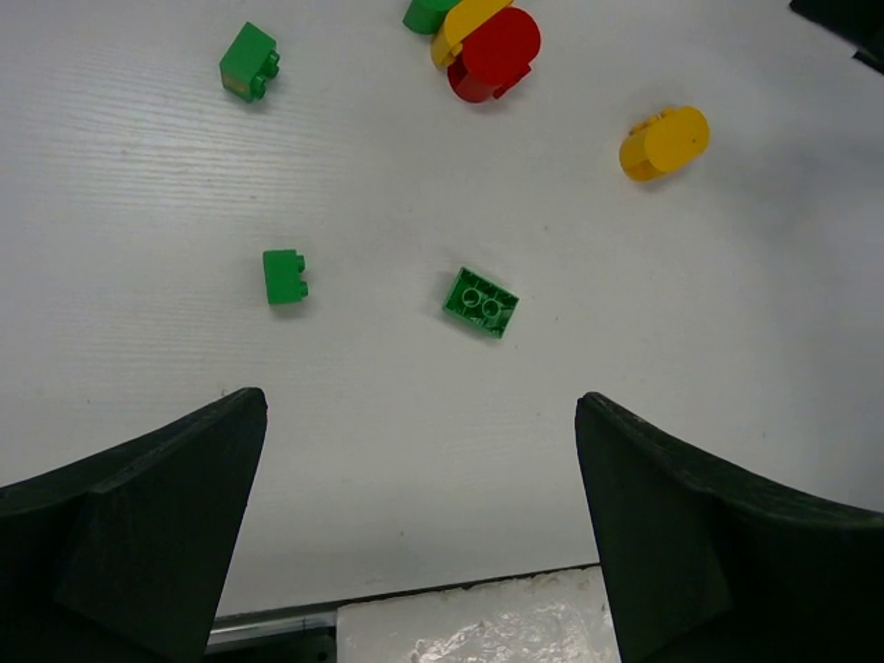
Suppose someone pokes the small green brick near (285, 276) so it slides left in the picture; does it go away from the centre or toward the centre of the frame?
Answer:
away from the centre
After a horizontal flip of the image, would the small green brick near (285, 276) sit on the left side of the flat green brick near (481, 301)?
Answer:
no
